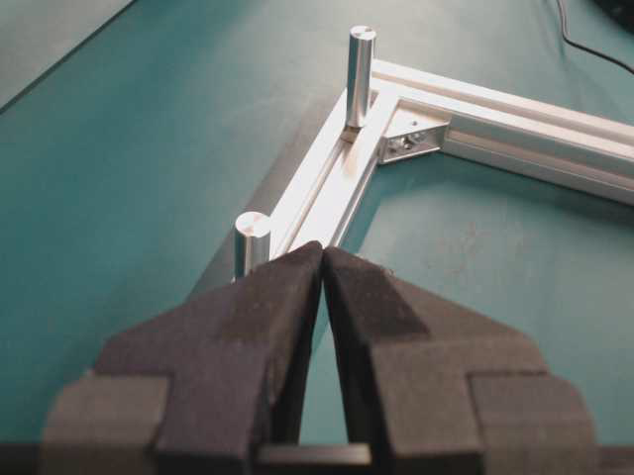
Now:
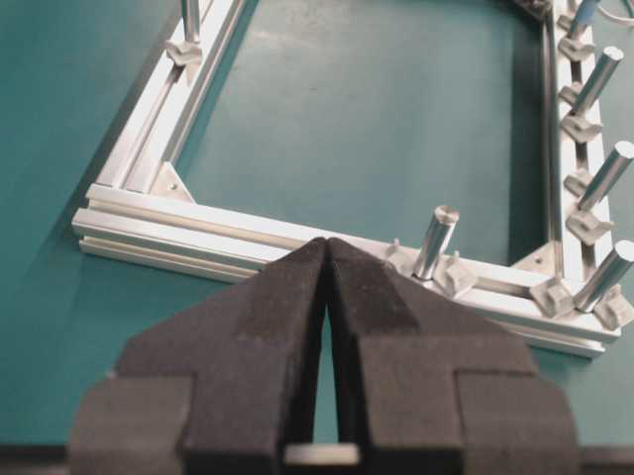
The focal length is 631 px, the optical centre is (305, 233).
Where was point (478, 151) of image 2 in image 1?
out of view
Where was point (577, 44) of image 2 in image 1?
out of view
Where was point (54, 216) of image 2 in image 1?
out of view
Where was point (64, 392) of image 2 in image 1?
out of view
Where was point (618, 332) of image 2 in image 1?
out of view
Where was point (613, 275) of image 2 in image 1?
out of view
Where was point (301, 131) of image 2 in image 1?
out of view
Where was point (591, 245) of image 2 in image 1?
out of view
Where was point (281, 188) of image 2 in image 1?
out of view
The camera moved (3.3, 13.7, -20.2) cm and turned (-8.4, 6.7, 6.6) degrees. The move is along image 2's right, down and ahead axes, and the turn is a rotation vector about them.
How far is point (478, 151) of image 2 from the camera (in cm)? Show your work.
In image 1: out of view, so can't triangulate
Depth ≈ 43.2 cm
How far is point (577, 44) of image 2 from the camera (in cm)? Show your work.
In image 1: out of view, so can't triangulate
Depth ≈ 45.6 cm
